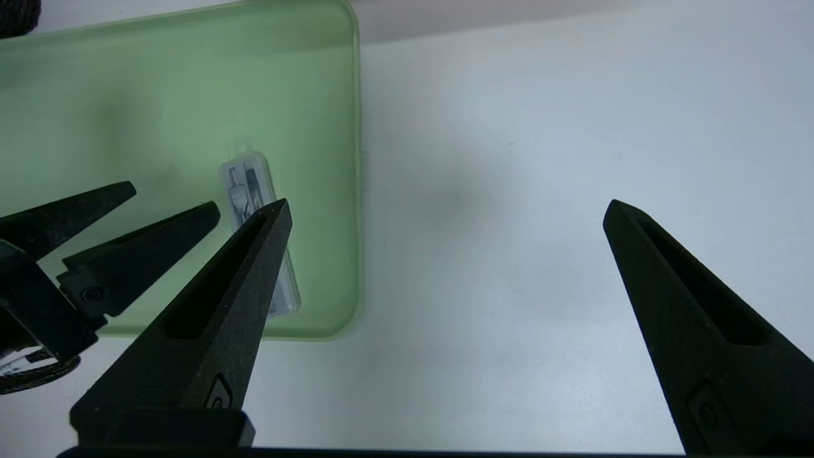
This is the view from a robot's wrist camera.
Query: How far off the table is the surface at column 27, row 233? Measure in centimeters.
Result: It's 11.4 cm up.
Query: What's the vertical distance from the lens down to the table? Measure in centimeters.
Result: It's 30.1 cm up.
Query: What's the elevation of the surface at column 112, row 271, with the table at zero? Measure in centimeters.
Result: Its height is 14.4 cm.
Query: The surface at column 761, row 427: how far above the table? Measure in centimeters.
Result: Its height is 22.9 cm.
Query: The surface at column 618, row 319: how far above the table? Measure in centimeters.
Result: Its height is 0.0 cm.
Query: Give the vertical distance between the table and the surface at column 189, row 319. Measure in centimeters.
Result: Its height is 23.0 cm.
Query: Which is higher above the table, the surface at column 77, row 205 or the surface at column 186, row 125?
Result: The surface at column 77, row 205 is higher.
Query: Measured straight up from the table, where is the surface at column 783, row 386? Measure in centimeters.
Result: Its height is 22.6 cm.
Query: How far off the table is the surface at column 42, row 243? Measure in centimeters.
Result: It's 10.6 cm up.
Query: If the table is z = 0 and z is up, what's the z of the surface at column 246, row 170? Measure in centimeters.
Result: It's 1.6 cm up.
